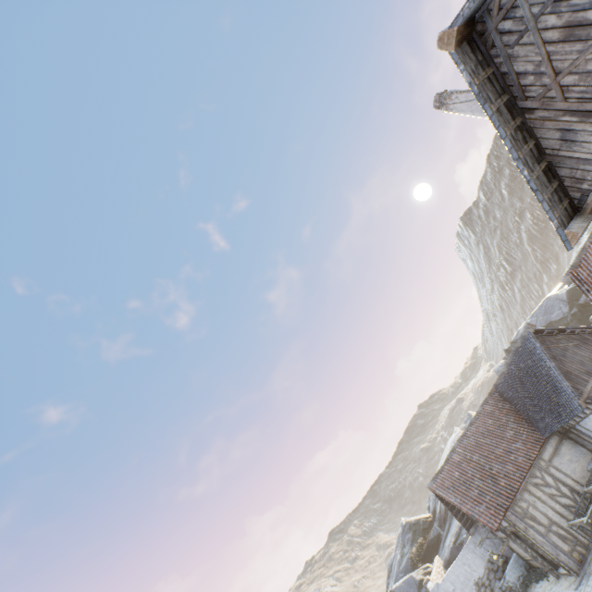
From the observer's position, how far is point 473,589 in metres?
17.1

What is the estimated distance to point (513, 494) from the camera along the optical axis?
14203 millimetres

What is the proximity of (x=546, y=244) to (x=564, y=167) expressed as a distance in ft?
317

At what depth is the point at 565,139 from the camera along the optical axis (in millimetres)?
5387

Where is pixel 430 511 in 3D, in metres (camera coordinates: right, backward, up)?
(15.30, -33.66, -24.56)

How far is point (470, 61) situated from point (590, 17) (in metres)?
1.53

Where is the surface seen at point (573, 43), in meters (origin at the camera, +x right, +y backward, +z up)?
(4.30, -4.59, 3.91)

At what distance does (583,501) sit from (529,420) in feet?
12.6

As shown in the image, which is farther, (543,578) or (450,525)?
(450,525)

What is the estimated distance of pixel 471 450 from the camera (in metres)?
17.6

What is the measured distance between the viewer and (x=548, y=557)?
1419 cm

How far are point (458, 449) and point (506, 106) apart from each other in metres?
19.2

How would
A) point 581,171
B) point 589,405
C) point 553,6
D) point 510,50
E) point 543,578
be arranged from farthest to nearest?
point 543,578 → point 589,405 → point 581,171 → point 510,50 → point 553,6

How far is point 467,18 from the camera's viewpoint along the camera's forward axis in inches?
193

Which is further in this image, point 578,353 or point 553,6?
point 578,353

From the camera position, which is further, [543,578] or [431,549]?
[431,549]

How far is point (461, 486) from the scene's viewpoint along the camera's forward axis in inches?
642

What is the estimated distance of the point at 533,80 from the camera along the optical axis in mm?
5184

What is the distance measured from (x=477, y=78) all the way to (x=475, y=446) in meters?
19.3

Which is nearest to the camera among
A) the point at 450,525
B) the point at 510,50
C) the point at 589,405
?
the point at 510,50

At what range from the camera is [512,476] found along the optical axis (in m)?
14.9

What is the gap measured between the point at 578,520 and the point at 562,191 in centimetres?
1451

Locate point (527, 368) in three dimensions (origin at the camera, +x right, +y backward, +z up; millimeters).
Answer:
(12060, -15406, -3779)
